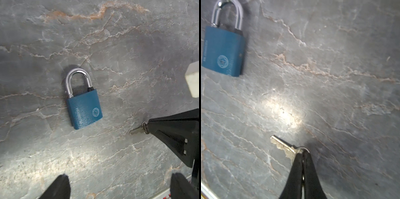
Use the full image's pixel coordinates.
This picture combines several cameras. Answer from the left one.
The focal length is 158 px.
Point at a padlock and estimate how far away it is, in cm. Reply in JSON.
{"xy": [84, 111], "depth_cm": 18.0}
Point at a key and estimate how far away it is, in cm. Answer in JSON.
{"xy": [137, 129], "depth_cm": 25.2}
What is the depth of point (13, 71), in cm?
15.0
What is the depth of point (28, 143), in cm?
15.8
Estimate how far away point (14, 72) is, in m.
0.15
